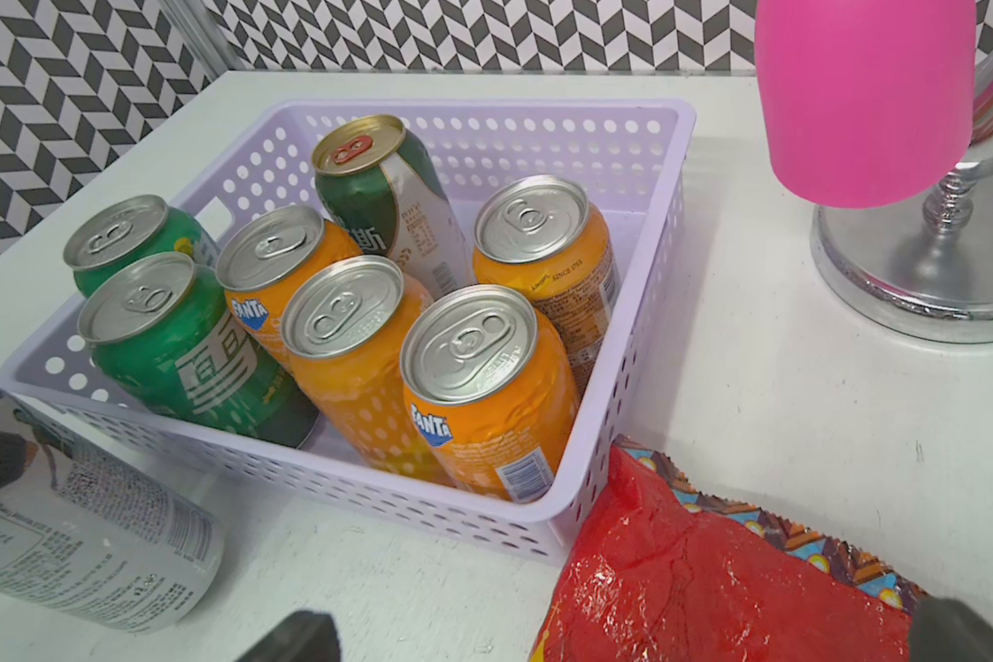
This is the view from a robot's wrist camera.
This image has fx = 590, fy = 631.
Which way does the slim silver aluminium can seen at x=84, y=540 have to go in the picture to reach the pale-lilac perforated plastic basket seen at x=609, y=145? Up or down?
Up.
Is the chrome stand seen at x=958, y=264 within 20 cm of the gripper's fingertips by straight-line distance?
Nope.
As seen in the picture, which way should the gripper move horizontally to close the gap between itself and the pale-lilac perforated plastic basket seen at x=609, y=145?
Right.
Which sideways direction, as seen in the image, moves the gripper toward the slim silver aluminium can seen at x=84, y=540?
Left.
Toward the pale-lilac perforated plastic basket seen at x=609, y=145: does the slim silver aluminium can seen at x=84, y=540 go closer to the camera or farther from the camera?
Farther.
